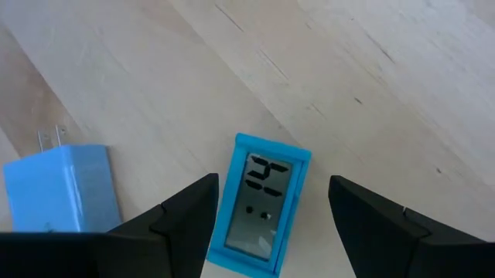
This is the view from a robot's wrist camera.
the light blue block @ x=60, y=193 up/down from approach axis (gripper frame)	Down: 1.1 cm.
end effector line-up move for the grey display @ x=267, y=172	Left: 0.2 cm; up: 0.3 cm.
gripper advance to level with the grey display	0.7 cm.
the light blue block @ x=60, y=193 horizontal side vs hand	Left.
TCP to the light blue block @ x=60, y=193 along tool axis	1.0 cm.
